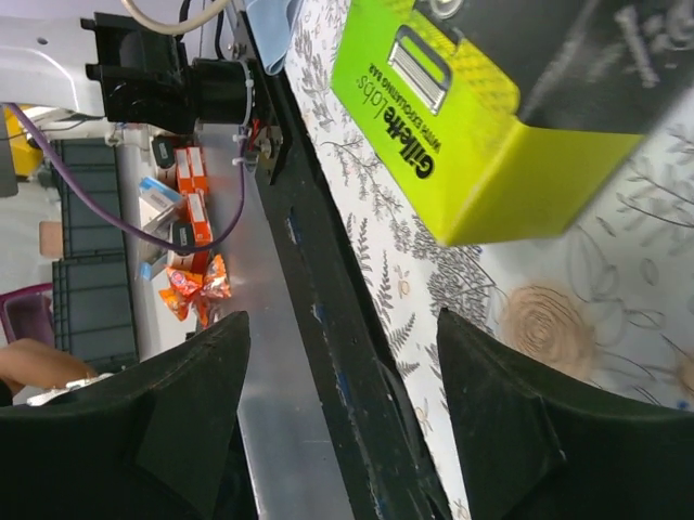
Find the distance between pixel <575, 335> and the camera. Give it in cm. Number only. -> 15.0
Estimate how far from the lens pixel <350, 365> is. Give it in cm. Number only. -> 31.9
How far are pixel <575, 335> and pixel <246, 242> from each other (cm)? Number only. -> 46.7
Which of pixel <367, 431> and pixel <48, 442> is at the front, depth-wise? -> pixel <48, 442>
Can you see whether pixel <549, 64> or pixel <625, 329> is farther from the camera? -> pixel <625, 329>
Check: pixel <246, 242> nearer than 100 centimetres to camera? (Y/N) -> Y.
